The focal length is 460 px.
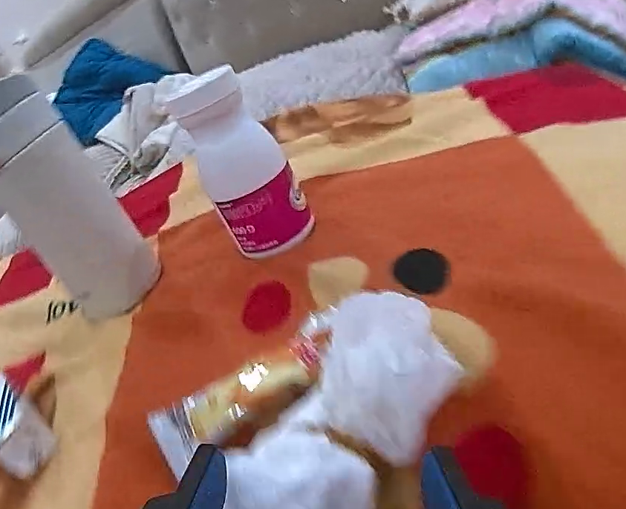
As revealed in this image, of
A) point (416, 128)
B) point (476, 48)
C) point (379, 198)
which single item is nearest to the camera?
point (379, 198)

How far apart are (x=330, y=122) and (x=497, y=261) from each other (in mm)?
242

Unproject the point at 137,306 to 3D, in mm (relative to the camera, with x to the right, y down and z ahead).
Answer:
(-111, 30, 274)

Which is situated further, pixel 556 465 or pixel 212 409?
pixel 212 409

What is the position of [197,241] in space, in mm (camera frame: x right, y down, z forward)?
(-79, -10, 309)

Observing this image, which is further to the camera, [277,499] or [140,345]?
[140,345]

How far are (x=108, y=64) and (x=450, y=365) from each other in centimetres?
168.9

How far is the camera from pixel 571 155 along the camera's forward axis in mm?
238

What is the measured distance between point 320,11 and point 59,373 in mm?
1298

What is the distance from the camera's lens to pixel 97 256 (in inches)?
10.39

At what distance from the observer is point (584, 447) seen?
4.42 inches

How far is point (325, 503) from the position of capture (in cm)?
11.3

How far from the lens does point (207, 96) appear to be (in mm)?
220

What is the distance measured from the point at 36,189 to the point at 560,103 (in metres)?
0.354

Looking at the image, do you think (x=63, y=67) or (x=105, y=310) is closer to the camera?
(x=105, y=310)

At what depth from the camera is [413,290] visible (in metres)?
0.195

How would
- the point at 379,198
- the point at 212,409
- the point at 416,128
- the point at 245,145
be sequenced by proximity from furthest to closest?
the point at 416,128 > the point at 379,198 > the point at 245,145 > the point at 212,409

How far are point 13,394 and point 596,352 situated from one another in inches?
11.17

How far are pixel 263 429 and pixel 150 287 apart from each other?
159mm

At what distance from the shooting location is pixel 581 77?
32.7cm

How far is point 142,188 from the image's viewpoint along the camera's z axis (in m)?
0.459

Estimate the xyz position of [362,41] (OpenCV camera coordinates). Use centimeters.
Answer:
(12.5, -56.7, 111.8)

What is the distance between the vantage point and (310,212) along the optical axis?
27.0 centimetres
